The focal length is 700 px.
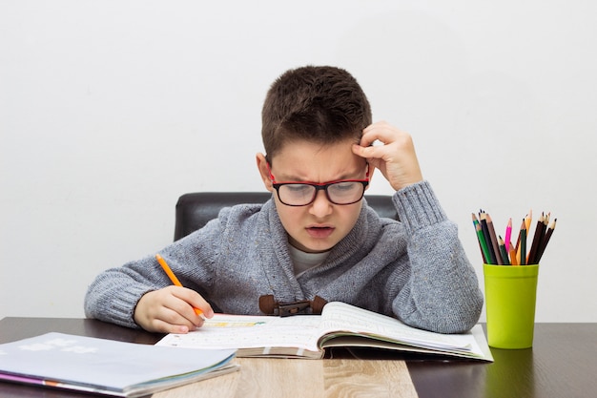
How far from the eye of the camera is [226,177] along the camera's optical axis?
6.36 feet

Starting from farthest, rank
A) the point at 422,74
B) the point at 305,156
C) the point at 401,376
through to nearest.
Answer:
the point at 422,74
the point at 305,156
the point at 401,376

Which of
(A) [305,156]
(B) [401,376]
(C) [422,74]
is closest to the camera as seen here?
(B) [401,376]

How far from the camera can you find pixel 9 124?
1961 millimetres

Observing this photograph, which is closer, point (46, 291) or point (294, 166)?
point (294, 166)

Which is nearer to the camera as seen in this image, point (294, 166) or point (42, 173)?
point (294, 166)

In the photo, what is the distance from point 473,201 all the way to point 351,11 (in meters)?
0.62

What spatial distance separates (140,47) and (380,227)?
3.22 ft

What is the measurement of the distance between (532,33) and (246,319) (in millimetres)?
1265

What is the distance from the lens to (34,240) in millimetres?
1974

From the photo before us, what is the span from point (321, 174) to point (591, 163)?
3.73 feet

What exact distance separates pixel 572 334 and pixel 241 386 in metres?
0.56

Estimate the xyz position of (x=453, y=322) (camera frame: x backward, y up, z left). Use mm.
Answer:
(-1021, -180, -227)

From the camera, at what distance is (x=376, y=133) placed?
3.75ft

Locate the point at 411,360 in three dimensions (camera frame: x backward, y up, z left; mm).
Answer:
(-855, -198, -139)

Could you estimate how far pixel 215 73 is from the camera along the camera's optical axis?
1.93 meters

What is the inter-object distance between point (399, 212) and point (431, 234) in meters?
0.07

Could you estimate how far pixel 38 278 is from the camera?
1984mm

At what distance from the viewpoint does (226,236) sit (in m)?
1.30

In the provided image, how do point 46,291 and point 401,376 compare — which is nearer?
point 401,376

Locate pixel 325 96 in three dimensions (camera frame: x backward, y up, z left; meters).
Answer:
(-1.18, 0.17, -0.05)

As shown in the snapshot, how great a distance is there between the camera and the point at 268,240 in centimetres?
127

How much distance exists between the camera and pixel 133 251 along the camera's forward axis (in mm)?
1961
